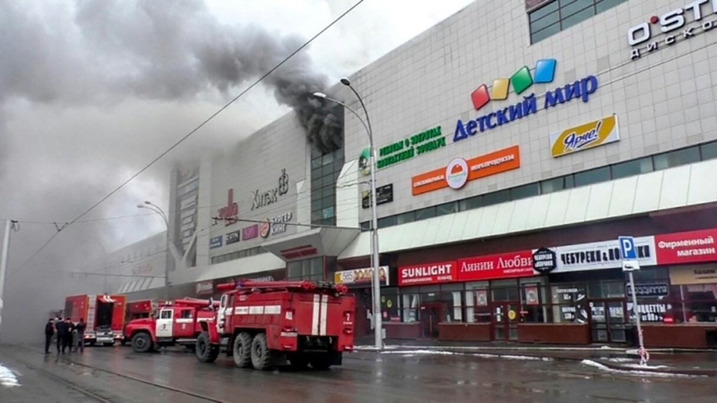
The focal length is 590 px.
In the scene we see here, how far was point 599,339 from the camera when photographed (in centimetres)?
2306

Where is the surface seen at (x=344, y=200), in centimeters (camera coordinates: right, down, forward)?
(-96, -6, 3906)

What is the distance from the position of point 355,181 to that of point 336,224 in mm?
3674

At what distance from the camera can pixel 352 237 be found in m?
37.3

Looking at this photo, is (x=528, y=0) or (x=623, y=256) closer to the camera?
(x=623, y=256)

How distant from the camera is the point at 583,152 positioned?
25.1 metres

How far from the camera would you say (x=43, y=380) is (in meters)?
14.0

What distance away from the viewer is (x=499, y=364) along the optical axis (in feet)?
55.7

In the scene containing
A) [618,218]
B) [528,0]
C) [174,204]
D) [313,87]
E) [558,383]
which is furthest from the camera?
[174,204]

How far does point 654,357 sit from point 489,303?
10.9m

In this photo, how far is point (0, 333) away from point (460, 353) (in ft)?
113

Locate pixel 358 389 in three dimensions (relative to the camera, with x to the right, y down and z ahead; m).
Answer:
(0.01, 3.75, 11.68)

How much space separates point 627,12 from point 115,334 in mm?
31337

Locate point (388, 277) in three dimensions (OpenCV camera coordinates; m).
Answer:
(1.72, 4.30, 33.34)

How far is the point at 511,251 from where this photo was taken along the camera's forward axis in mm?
27047

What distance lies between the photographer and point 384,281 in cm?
3331

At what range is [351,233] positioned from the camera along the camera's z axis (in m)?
37.1

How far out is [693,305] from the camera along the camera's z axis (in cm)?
2033

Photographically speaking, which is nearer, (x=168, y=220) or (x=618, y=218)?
(x=618, y=218)

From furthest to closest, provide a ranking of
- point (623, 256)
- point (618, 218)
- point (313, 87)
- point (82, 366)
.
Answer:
point (313, 87) > point (618, 218) > point (82, 366) > point (623, 256)

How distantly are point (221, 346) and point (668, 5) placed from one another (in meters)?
20.4

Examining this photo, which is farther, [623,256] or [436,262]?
[436,262]

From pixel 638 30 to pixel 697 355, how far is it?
12.8 metres
